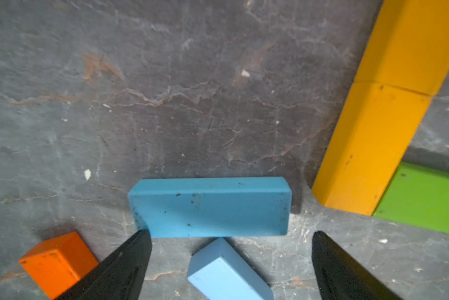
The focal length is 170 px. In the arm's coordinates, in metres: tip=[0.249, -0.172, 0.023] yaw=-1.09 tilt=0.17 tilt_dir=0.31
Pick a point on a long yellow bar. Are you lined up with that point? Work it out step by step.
Long yellow bar: at (419, 32)
Spot straight below the gripper: (229, 240)
Offset right in the image ≈ 0.076 m
Offset up in the image ≈ 0.097 m
Image right, in the arm's axes = (cos(yaw), sin(yaw)) = (cos(-1.09), sin(-1.09)) = (0.462, -0.887)
Image up, in the arm's axes = (-sin(yaw), cos(yaw)) = (0.887, 0.462)
Move = offset right * image right + offset up * image up = 0.076 * (0.462, -0.887) + 0.097 * (0.887, 0.462) = (0.121, -0.023) m
New position = tip + move = (0.249, -0.172) + (0.121, -0.023) = (0.370, -0.195) m
Length of the move = sqrt(0.121^2 + (-0.023)^2) = 0.123 m
Lined up (within 0.02 m)? 0.123 >= 0.02, so no
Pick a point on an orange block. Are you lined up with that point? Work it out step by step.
Orange block: at (59, 260)
Spot straight below the gripper: (229, 240)
Offset right in the image ≈ -0.102 m
Offset up in the image ≈ -0.014 m
Image right, in the arm's axes = (cos(yaw), sin(yaw)) = (cos(-1.09), sin(-1.09)) = (0.462, -0.887)
Image up, in the arm's axes = (-sin(yaw), cos(yaw)) = (0.887, 0.462)
Move = offset right * image right + offset up * image up = -0.102 * (0.462, -0.887) + (-0.014) * (0.887, 0.462) = (-0.060, 0.084) m
New position = tip + move = (0.249, -0.172) + (-0.060, 0.084) = (0.189, -0.088) m
Length of the move = sqrt((-0.060)^2 + 0.084^2) = 0.103 m
Lined up (within 0.02 m)? 0.103 >= 0.02, so no
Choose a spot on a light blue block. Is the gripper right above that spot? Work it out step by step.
Light blue block: at (194, 206)
Spot straight below the gripper: (229, 240)
Offset right in the image ≈ -0.018 m
Offset up in the image ≈ 0.021 m
Image right, in the arm's axes = (cos(yaw), sin(yaw)) = (cos(-1.09), sin(-1.09)) = (0.462, -0.887)
Image up, in the arm's axes = (-sin(yaw), cos(yaw)) = (0.887, 0.462)
Move = offset right * image right + offset up * image up = -0.018 * (0.462, -0.887) + 0.021 * (0.887, 0.462) = (0.010, 0.026) m
New position = tip + move = (0.249, -0.172) + (0.010, 0.026) = (0.259, -0.146) m
Length of the move = sqrt(0.010^2 + 0.026^2) = 0.028 m
Lined up (within 0.02 m)? 0.028 >= 0.02, so no
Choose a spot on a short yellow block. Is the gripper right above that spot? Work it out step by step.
Short yellow block: at (384, 110)
Spot straight below the gripper: (229, 240)
Offset right in the image ≈ 0.070 m
Offset up in the image ≈ 0.067 m
Image right, in the arm's axes = (cos(yaw), sin(yaw)) = (cos(-1.09), sin(-1.09)) = (0.462, -0.887)
Image up, in the arm's axes = (-sin(yaw), cos(yaw)) = (0.887, 0.462)
Move = offset right * image right + offset up * image up = 0.070 * (0.462, -0.887) + 0.067 * (0.887, 0.462) = (0.092, -0.031) m
New position = tip + move = (0.249, -0.172) + (0.092, -0.031) = (0.341, -0.203) m
Length of the move = sqrt(0.092^2 + (-0.031)^2) = 0.097 m
Lined up (within 0.02 m)? 0.097 >= 0.02, so no
